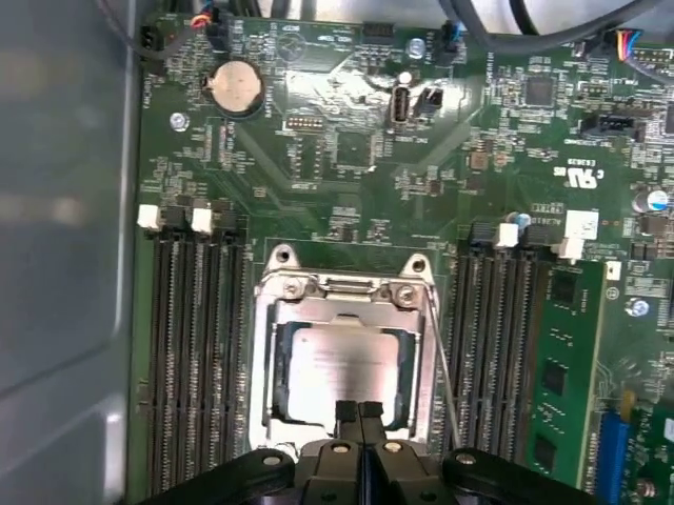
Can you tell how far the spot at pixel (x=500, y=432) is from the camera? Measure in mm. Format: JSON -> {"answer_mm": 174}
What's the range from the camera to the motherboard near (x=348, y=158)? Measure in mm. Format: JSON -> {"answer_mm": 171}
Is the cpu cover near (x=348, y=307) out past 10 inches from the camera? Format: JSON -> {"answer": false}
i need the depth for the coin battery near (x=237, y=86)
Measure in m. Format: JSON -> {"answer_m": 0.164}
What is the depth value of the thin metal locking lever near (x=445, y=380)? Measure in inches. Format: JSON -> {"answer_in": 6.8}
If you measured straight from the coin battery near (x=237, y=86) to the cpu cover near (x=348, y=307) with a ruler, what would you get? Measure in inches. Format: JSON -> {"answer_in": 3.9}
